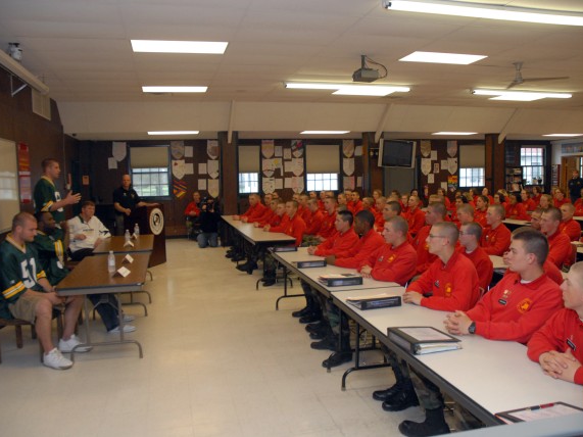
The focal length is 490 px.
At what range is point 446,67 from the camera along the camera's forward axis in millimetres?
7000

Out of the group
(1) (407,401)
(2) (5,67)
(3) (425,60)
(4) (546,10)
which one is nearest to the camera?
(1) (407,401)

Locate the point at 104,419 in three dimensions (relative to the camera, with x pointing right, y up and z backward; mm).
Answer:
(-1253, -1345, -3278)

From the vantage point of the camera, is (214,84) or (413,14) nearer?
(413,14)

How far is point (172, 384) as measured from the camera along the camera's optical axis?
383 centimetres

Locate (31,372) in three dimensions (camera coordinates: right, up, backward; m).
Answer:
(-2.19, -1.29, -4.11)

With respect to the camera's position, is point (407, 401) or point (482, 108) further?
point (482, 108)

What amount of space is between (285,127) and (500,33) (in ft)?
20.4

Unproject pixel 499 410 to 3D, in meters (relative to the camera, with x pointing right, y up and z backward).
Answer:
(0.76, -0.70, -1.77)

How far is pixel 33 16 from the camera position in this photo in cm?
441

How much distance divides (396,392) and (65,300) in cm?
311

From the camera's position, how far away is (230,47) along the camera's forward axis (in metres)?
5.63

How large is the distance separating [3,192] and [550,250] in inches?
246

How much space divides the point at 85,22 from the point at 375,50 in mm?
3247

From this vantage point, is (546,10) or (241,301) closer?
(546,10)

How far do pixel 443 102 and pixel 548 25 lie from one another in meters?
5.76

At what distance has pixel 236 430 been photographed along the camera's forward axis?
10.1 feet

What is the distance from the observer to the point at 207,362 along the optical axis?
4246 millimetres

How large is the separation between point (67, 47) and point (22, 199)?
241 centimetres

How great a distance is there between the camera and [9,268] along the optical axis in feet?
13.7

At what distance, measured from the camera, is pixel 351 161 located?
1451 centimetres

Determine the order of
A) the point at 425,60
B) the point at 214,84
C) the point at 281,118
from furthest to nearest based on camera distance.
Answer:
the point at 281,118 → the point at 214,84 → the point at 425,60

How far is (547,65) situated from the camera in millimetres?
6883
